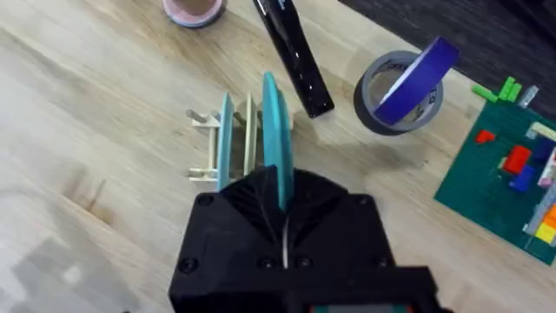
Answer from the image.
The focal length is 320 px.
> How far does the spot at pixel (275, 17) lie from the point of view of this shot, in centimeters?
36.6 centimeters
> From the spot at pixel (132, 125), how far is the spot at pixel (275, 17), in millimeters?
228 millimeters
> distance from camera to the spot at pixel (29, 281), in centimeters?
40.1 centimeters
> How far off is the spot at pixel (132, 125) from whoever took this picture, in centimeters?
41.4 centimeters
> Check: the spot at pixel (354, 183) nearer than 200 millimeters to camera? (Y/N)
N
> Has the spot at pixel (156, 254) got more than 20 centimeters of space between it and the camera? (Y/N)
Y
